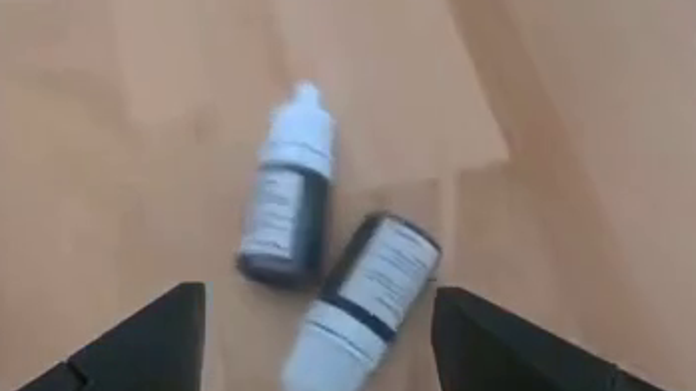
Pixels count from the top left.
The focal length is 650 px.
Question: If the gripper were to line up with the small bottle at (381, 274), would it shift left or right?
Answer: Right for the small bottle at (381, 274).

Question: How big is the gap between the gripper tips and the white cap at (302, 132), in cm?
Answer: roughly 5.8 centimetres

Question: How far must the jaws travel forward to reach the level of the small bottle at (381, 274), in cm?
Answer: 2.5 centimetres along the approach axis.

